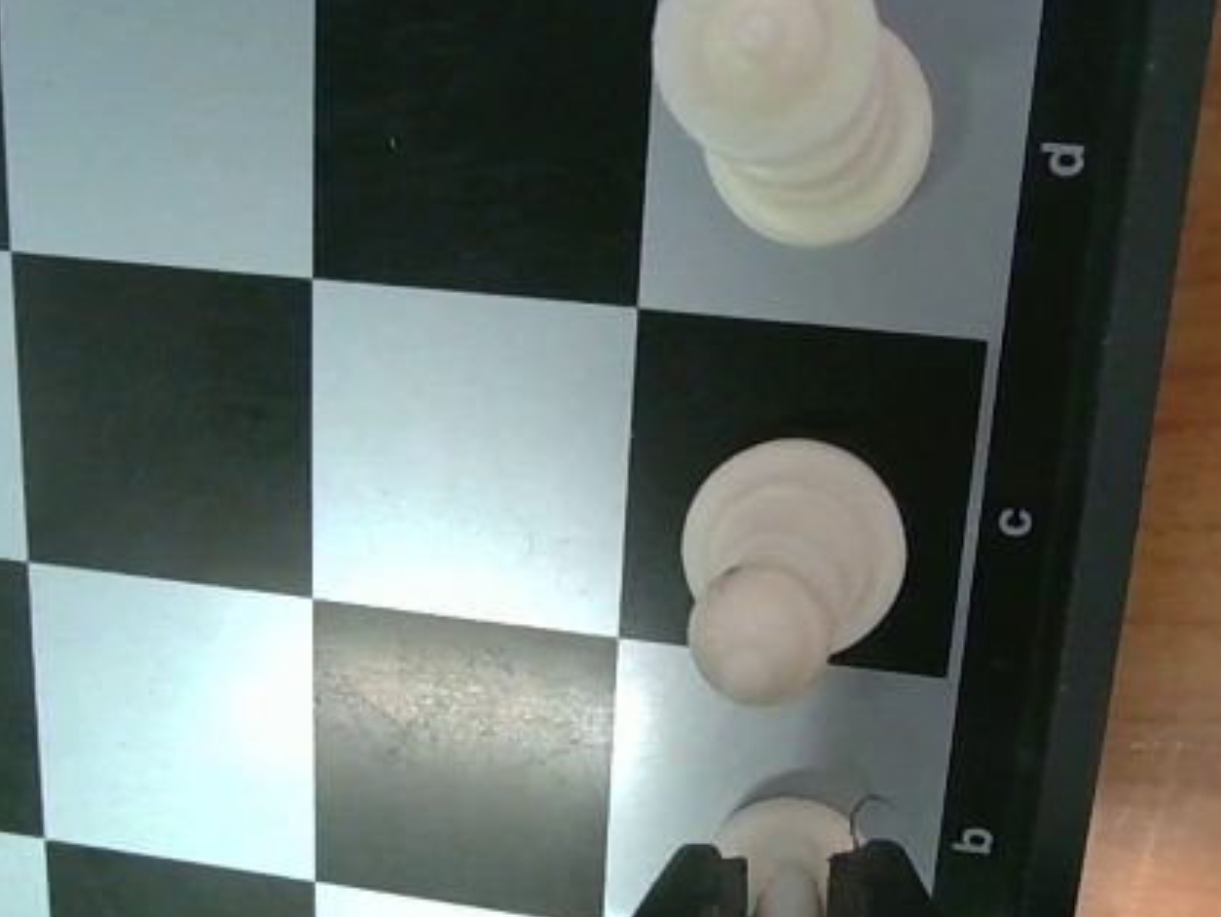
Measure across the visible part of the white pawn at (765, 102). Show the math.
Actual size ≈ 1.2 cm
Edges: (702, 144), (883, 26)
Size in the image = √((883 − 702)² + (144 − 26)²) = 216 px
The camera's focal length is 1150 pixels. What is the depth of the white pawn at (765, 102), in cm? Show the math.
Distance from the camera = focal length × actual size ÷ size in the image = 1150 × 1.2 ÷ 216 = 6.4 cm
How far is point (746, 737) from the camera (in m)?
0.112
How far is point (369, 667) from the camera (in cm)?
11.5
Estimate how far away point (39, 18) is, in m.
0.106
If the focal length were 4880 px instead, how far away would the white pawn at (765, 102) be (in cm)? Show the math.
Distance from the camera = focal length × actual size ÷ size in the image = 4880 × 1.2 ÷ 216 = 27.1 cm
